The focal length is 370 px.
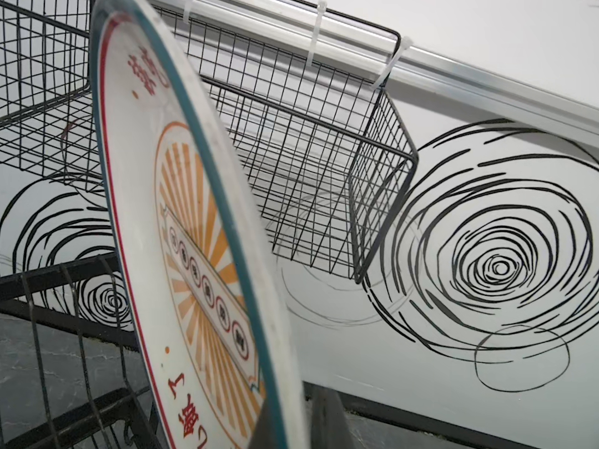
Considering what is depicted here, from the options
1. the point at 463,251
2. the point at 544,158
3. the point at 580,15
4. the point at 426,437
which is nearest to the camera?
the point at 580,15

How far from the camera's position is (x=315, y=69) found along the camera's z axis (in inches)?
12.88

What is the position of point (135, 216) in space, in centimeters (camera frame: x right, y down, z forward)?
(-8.2, -0.5, 18.6)

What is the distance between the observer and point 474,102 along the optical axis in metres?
0.32

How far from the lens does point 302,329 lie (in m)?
0.52

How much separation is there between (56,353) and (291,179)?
13.76 inches

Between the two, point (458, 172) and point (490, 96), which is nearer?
point (490, 96)

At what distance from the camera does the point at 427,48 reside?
0.33m

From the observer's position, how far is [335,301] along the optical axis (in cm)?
49.8

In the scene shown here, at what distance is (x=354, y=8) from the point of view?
1.054 feet

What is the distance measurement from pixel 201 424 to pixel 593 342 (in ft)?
1.75

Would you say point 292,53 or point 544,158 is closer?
point 292,53

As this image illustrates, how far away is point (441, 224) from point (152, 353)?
1.121 ft

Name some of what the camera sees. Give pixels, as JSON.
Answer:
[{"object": "sunburst plate", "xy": [203, 270]}]

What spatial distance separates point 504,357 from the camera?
0.51m

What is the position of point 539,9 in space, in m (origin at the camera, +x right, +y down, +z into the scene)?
(0.208, -0.174, 0.311)

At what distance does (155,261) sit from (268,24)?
8.53 inches

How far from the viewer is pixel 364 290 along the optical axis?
48.6cm
